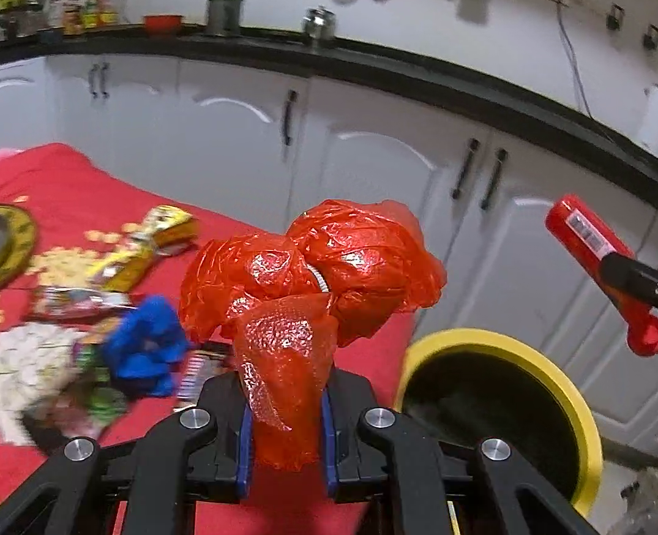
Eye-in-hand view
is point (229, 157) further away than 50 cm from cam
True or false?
True.
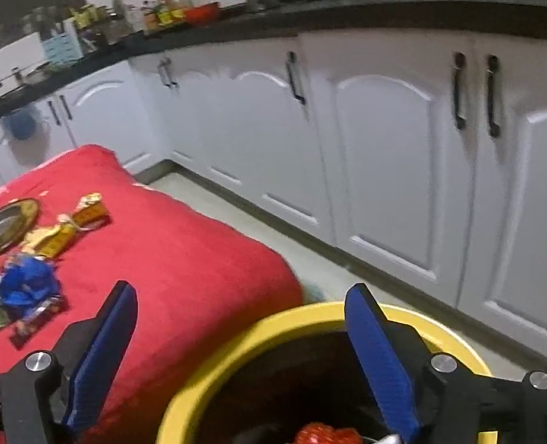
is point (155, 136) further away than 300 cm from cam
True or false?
False.
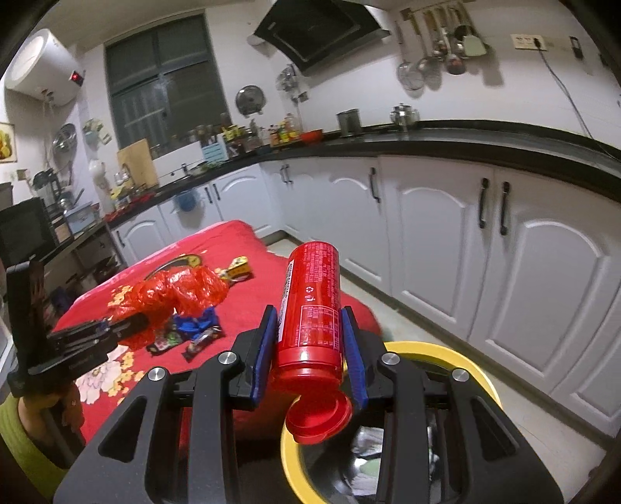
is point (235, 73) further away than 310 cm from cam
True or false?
False.
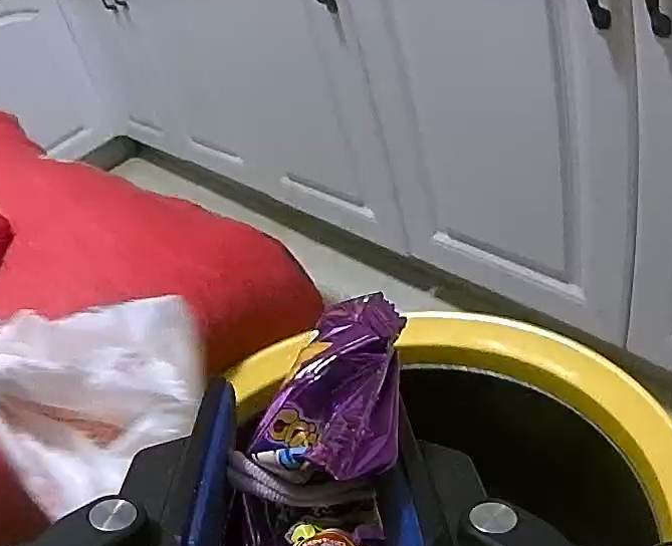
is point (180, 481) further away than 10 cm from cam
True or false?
False.
